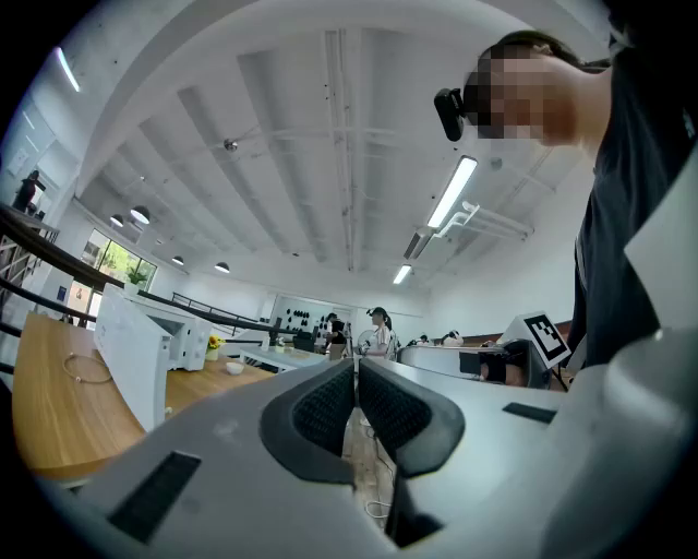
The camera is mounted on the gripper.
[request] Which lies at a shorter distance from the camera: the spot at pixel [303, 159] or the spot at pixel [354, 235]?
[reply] the spot at pixel [303, 159]
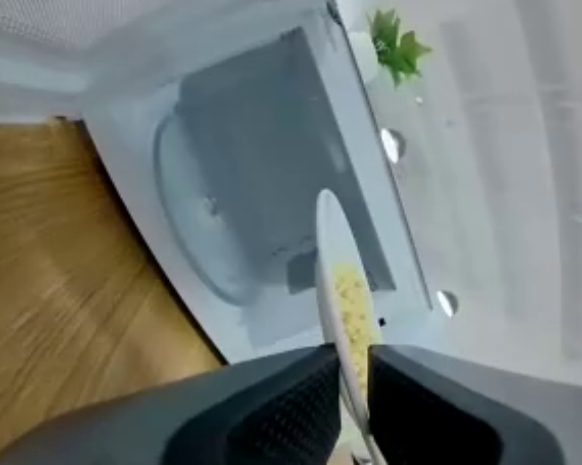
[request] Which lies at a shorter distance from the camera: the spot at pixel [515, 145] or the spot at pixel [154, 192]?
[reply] the spot at pixel [154, 192]
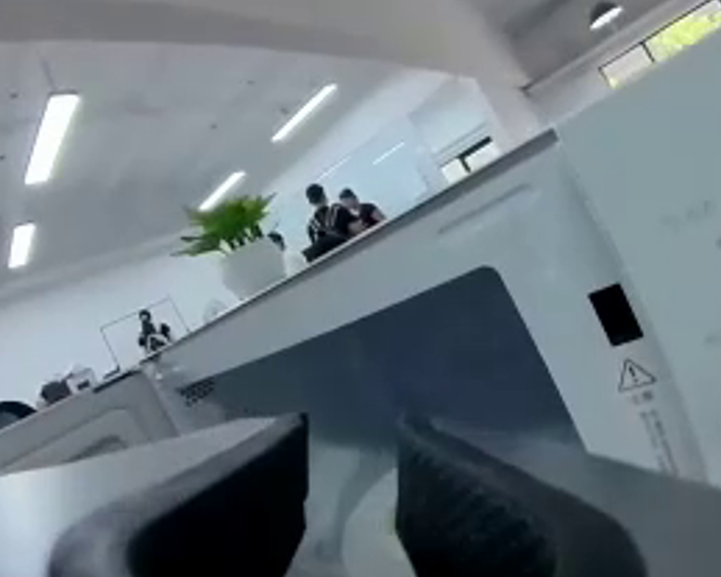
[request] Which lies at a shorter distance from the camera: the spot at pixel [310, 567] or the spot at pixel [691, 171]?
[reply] the spot at pixel [691, 171]
